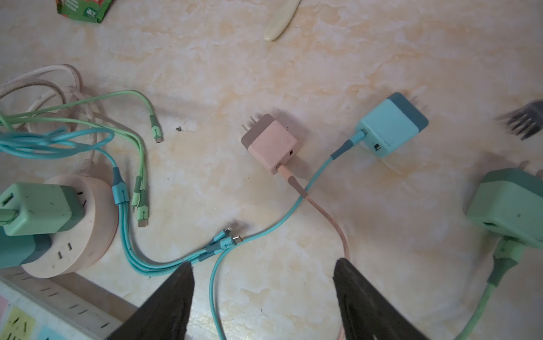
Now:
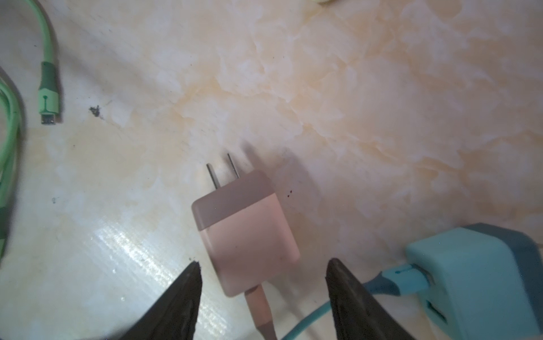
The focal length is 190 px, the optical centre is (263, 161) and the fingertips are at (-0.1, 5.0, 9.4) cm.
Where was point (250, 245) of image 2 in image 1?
[272, 143]
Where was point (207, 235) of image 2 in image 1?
[251, 147]
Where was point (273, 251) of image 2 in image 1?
[283, 140]
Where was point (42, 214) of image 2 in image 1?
[164, 188]
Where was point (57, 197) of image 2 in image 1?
[170, 177]
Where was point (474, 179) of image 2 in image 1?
[378, 85]
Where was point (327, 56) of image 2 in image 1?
[284, 61]
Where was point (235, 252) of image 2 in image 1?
[266, 148]
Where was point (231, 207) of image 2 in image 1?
[258, 132]
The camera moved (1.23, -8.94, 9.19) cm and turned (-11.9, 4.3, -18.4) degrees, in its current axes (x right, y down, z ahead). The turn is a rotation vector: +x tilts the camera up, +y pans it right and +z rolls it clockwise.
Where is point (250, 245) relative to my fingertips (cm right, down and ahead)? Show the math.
Same point in image 1: (272, 143)
Lens distortion: small
Without the rotation = (272, 143) rotated by (11.9, -4.3, 18.4) degrees = (270, 104)
Parallax in y = 104 - 245 = -141 px
Pixels from centre = 104 - 161 = -57 px
Depth = (focal length * move down - pixels from centre * move ahead) / parallax = (190 * (-8.94) - (-57) * 9.19) / (-141) = (-1698.6 - (-523.83)) / (-141) = -1174.77 / (-141) = 8.3 cm
Right of the camera: about -0.6 cm
Down from the camera: about 3.5 cm
Offset = (right, down, depth) - fingertips = (-0.6, 3.5, 8.3) - (-0.1, 5.0, 9.4) = (-0.5, -1.5, -1.1) cm
Between the fingers? no
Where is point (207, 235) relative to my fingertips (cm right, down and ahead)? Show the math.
Same point in image 1: (251, 147)
Lens distortion: small
Without the rotation = (251, 147) rotated by (11.9, -4.3, 18.4) degrees = (248, 101)
Parallax in y = 101 - 235 = -134 px
Pixels from centre = 101 - 161 = -60 px
Depth = (focal length * move down - pixels from centre * move ahead) / parallax = (190 * (-8.94) - (-60) * 9.19) / (-134) = (-1698.6 - (-551.4)) / (-134) = -1147.2 / (-134) = 8.6 cm
Right of the camera: about -2.5 cm
Down from the camera: about 3.1 cm
Offset = (right, down, depth) - fingertips = (-2.5, 3.1, 8.6) - (-0.1, 5.0, 9.4) = (-2.4, -1.9, -0.8) cm
Between the fingers? no
